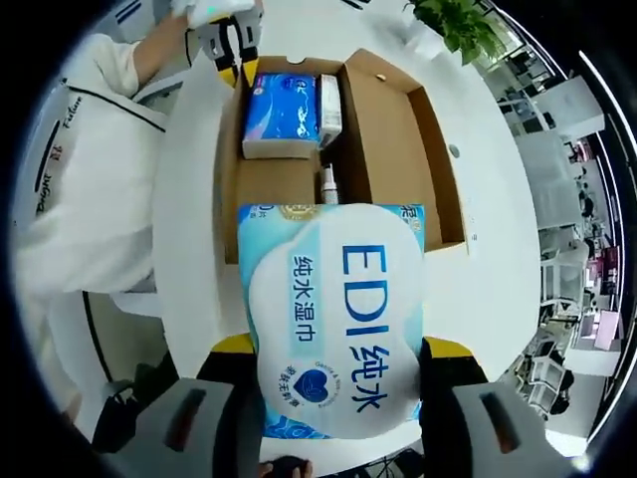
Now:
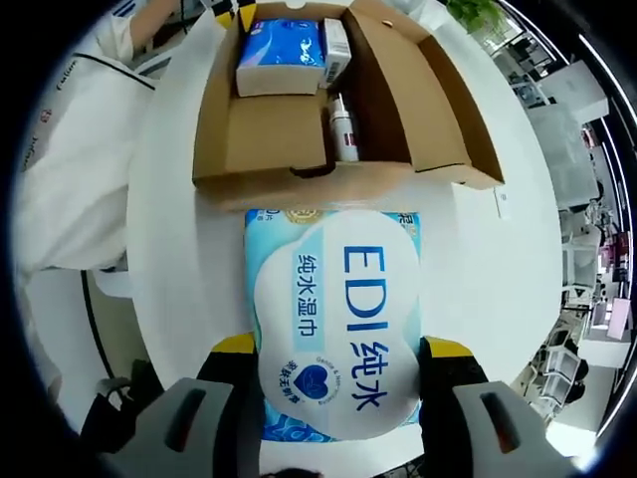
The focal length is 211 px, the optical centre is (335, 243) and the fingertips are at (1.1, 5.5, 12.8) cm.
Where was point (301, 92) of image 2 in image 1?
[297, 156]
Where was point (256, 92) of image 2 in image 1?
[259, 155]
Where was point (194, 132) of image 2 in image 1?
[210, 195]
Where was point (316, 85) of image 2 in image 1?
[310, 152]
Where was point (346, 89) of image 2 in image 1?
[336, 158]
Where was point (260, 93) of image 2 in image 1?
[263, 156]
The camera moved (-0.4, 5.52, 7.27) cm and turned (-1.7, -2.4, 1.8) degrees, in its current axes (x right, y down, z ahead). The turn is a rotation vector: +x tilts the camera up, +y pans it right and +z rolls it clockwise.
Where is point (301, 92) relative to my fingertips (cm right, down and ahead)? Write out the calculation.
Match in image 1: (297, 156)
Lens distortion: too large to triangulate
Depth ~ 20.8 cm
Right of the camera ~ -4.3 cm
Down from the camera ~ -18.6 cm
Offset = (right, down, depth) - fingertips = (-4.3, -18.6, 20.8) - (1.1, 5.5, 12.8) = (-5.4, -24.1, 8.0) cm
Between the fingers? no
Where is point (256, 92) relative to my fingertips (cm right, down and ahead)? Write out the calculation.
Match in image 1: (259, 155)
Lens distortion: too large to triangulate
Depth ~ 19.1 cm
Right of the camera ~ -9.6 cm
Down from the camera ~ -18.2 cm
Offset = (right, down, depth) - fingertips = (-9.6, -18.2, 19.1) - (1.1, 5.5, 12.8) = (-10.7, -23.7, 6.3) cm
Between the fingers? no
